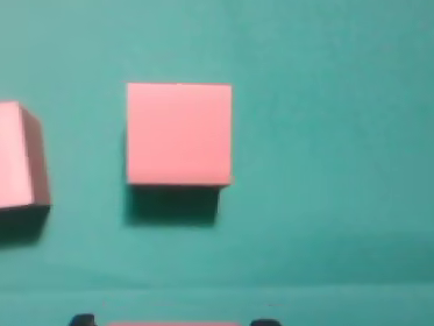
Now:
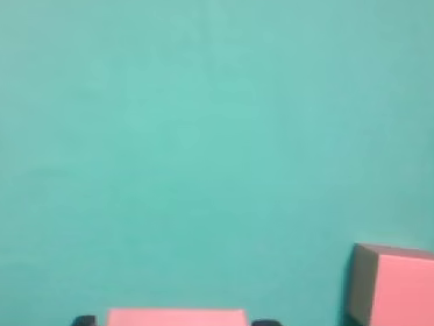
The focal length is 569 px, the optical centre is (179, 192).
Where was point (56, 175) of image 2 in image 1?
out of view
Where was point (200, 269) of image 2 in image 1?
out of view
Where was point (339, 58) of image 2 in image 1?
out of view
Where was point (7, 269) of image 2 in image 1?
out of view
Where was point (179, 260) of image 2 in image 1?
out of view
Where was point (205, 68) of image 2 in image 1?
out of view
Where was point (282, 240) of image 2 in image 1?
[43, 110]
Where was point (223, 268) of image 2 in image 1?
out of view
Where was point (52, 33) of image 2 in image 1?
out of view
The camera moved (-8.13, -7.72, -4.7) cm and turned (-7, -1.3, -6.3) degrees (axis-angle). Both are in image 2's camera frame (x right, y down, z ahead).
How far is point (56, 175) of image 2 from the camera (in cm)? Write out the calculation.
Same point in image 1: out of view, so can't triangulate
Depth ≈ 23.6 cm
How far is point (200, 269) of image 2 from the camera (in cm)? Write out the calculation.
Same point in image 1: out of view, so can't triangulate
Depth ≈ 24.1 cm
